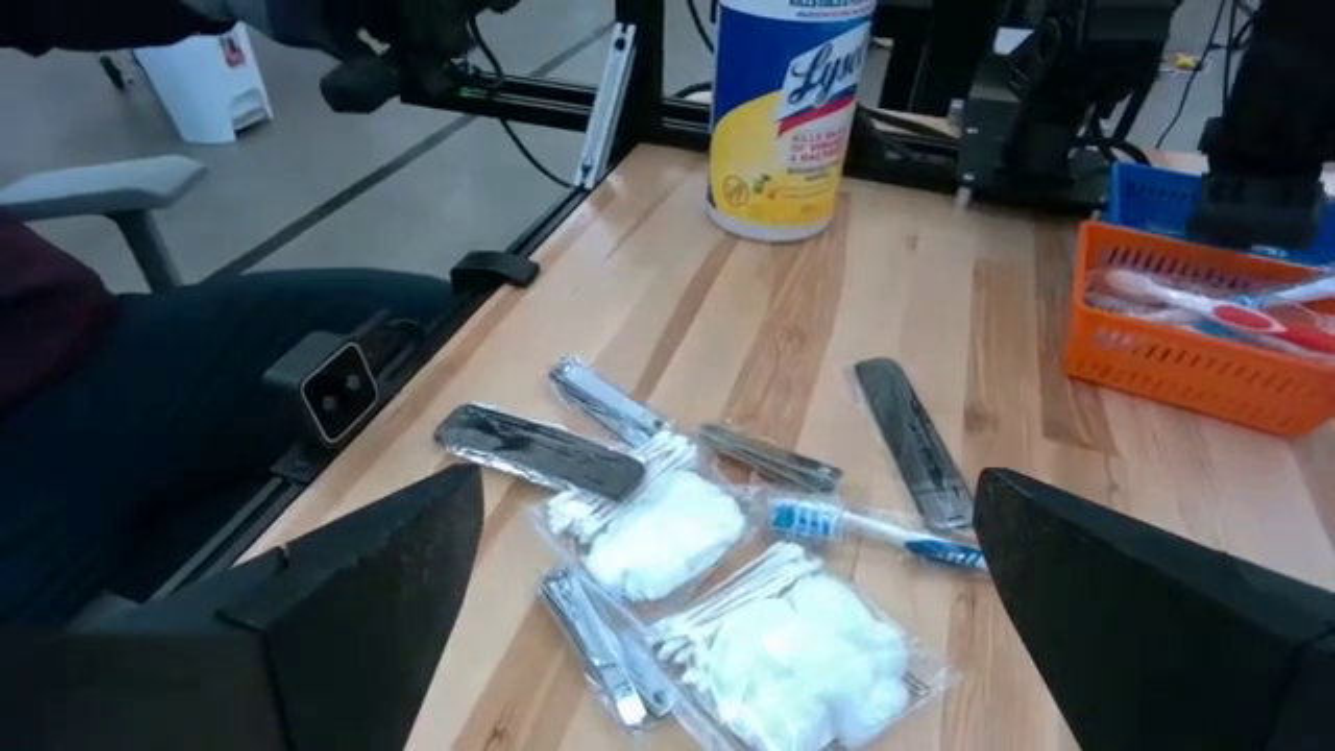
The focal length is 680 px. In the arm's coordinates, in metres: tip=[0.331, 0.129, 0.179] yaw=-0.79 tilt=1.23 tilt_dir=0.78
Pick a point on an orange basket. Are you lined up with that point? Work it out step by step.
Orange basket: at (1254, 386)
Going straight down, the gripper lands: below the picture
Offset right in the picture ~ 0.312 m
Offset up in the picture ~ 0.209 m
Picture right, in the arm's axes = (cos(yaw), sin(yaw)) = (cos(-0.79), sin(-0.79)) = (0.704, -0.710)
Picture up, in the arm's axes = (-sin(yaw), cos(yaw)) = (0.710, 0.704)
Move = offset right * picture right + offset up * picture up = 0.312 * (0.704, -0.710) + 0.209 * (0.710, 0.704) = (0.368, -0.074) m
New position = tip + move = (0.331, 0.129) + (0.368, -0.074) = (0.699, 0.055) m
Distance to move = sqrt(0.368**2 + (-0.074)**2) = 0.375 m
Lined up (within 0.02 m)? 0.375 >= 0.02, so no
